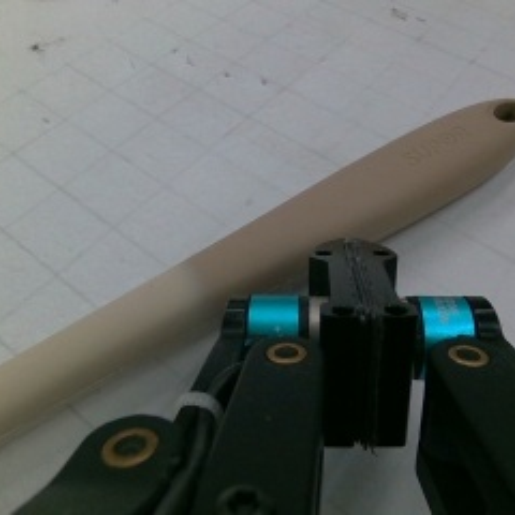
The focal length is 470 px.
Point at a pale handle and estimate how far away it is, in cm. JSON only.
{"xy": [383, 192], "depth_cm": 11.0}
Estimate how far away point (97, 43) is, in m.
0.180
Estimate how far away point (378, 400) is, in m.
0.075
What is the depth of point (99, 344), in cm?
10.2
